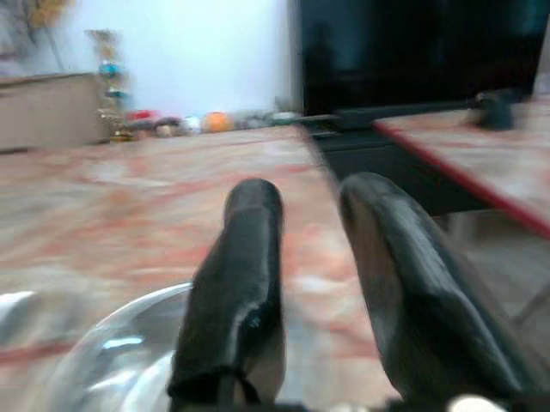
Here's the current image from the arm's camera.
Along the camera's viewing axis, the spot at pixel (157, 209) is 19 inches out.
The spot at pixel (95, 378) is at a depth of 8 inches.
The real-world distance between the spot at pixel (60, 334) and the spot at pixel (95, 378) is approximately 4 inches.
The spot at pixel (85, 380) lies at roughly 7 inches from the camera.
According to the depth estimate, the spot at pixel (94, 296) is 12 inches from the camera.
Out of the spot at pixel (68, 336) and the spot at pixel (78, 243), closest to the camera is the spot at pixel (68, 336).
